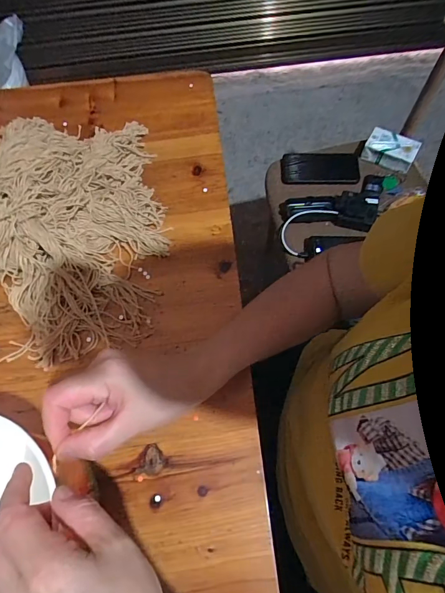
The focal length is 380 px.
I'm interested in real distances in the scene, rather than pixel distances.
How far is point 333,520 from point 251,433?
0.104 metres

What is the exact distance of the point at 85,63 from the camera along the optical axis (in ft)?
4.980

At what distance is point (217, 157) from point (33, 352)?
1.098 ft

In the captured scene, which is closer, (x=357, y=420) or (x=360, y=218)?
(x=357, y=420)

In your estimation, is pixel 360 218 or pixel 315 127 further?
pixel 315 127

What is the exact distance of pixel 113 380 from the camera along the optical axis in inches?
10.64

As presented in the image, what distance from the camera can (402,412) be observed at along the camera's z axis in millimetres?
264

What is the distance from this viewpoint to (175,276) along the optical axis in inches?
17.72

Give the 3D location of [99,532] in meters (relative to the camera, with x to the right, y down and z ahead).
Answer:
(-0.072, 0.138, 0.220)

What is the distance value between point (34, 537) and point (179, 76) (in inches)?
23.35

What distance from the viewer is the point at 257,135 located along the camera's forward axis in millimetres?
1411

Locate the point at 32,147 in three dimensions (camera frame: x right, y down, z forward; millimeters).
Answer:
(-242, -190, 478)

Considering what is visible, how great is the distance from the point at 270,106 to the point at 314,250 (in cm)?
93.9

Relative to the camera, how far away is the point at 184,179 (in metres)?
0.500

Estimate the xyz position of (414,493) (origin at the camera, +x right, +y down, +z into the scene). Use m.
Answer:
(0.127, 0.129, 0.247)

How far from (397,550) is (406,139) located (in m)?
0.832

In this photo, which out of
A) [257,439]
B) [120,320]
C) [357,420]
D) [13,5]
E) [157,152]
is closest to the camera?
[357,420]

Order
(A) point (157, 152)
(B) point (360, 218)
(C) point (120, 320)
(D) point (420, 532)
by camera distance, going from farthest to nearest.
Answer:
(B) point (360, 218) > (A) point (157, 152) > (C) point (120, 320) > (D) point (420, 532)

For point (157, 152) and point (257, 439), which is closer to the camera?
point (257, 439)

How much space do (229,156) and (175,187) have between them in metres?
0.963

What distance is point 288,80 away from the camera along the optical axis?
5.050 feet

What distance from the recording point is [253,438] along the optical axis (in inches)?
15.12

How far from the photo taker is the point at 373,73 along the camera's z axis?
1531 mm
